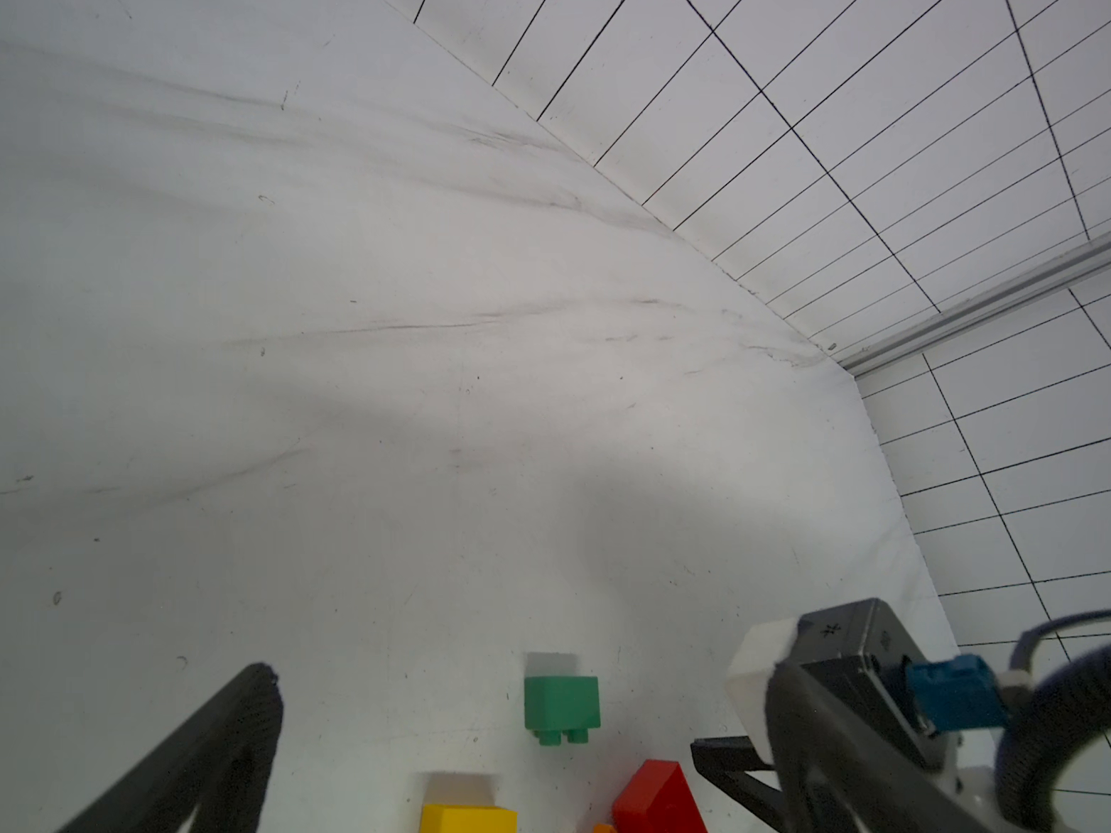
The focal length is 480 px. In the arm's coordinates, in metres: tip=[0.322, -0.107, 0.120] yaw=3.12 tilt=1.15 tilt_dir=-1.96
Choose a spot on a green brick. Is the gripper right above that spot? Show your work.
Green brick: at (558, 700)
Spot straight below the gripper: (328, 704)
Offset right in the picture ~ 0.093 m
Offset up in the picture ~ 0.003 m
Picture right, in the arm's axes = (cos(yaw), sin(yaw)) = (cos(3.12), sin(3.12)) = (-1.000, 0.022)
Picture up, in the arm's axes = (-sin(yaw), cos(yaw)) = (-0.022, -1.000)
Move = offset right * picture right + offset up * picture up = 0.093 * (-1.000, 0.022) + 0.003 * (-0.022, -1.000) = (-0.093, -0.001) m
Goal = tip + move = (0.322, -0.107) + (-0.093, -0.001) = (0.229, -0.108) m
Distance to move = sqrt((-0.093)**2 + (-0.001)**2) = 0.093 m
Lined up (within 0.02 m)? 0.093 >= 0.02, so no
